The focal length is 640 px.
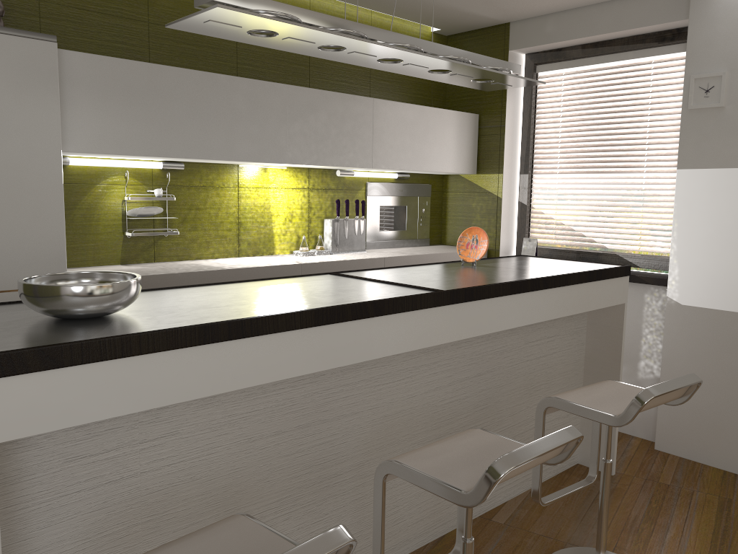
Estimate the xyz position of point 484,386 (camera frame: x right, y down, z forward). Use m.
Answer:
(0.52, 0.49, 2.89)

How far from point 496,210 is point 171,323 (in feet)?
11.0

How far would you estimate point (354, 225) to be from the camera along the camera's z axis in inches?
165

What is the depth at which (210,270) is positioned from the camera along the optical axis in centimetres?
317

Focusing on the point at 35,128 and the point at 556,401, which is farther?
the point at 35,128

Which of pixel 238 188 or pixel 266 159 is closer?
pixel 266 159

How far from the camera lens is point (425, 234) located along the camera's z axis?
16.0 feet

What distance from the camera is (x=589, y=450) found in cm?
352

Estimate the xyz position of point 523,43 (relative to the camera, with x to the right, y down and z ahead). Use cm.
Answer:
(106, -160, 437)

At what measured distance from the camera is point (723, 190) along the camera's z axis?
11.2 ft

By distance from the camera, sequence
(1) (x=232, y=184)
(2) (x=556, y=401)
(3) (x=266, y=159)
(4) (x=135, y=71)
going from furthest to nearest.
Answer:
(1) (x=232, y=184), (3) (x=266, y=159), (4) (x=135, y=71), (2) (x=556, y=401)

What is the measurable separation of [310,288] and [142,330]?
0.84 m

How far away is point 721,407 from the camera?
11.5 feet

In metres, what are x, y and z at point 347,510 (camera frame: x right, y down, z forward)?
(-0.08, 0.87, 2.38)

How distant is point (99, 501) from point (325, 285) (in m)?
1.07

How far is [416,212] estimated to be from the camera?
189 inches

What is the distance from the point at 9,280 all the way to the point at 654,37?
3.74 metres

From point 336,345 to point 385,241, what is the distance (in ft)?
8.76

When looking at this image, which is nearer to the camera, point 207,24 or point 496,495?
point 207,24

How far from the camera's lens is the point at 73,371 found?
4.75ft

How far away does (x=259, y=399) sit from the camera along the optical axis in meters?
2.06

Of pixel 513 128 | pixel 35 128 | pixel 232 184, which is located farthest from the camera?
pixel 513 128

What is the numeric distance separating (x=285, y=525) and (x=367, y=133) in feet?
8.16
